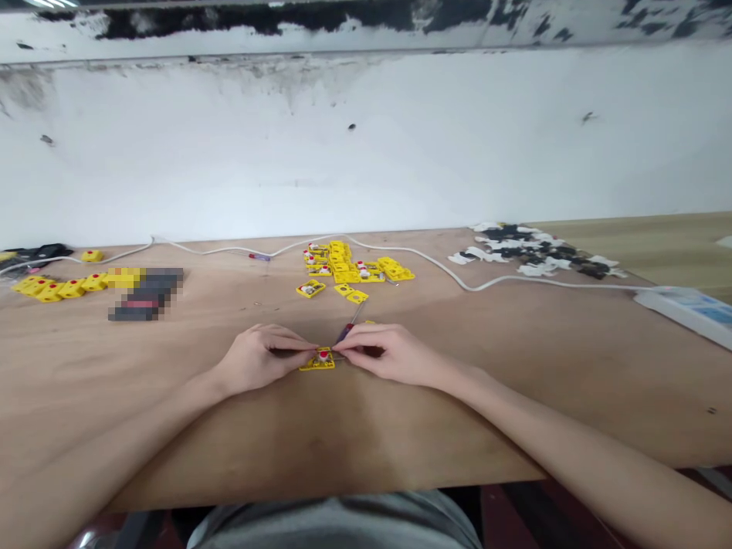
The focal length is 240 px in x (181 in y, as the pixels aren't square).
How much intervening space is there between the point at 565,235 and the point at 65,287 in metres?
1.170

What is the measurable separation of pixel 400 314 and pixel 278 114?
20.20 inches

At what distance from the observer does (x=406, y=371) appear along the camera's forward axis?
29.5cm

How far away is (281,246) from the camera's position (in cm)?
57.2

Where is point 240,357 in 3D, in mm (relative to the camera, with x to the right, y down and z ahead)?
(-143, 129, 256)

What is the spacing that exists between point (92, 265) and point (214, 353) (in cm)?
47.5

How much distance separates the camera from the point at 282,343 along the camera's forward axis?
29.5 cm

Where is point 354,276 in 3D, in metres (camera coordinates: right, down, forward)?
(-0.026, 0.006, 0.501)

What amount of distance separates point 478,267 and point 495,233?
0.227 metres

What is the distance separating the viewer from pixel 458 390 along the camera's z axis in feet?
0.976

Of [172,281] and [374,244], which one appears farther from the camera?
[374,244]

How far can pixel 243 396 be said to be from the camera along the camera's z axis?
27.2cm

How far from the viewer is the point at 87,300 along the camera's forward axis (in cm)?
34.0

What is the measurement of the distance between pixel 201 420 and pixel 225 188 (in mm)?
545

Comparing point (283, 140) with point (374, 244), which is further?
point (374, 244)

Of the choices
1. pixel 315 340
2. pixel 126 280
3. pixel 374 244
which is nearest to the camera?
pixel 315 340

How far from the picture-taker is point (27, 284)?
321mm

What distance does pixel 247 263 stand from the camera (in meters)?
0.499

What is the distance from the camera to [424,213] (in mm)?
702

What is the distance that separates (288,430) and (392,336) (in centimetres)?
18.1

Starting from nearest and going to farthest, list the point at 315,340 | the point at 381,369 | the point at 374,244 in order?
the point at 381,369 < the point at 315,340 < the point at 374,244

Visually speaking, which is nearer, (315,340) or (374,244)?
(315,340)

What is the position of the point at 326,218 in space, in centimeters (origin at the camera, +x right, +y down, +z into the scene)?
(-10.1, -19.0, 62.6)
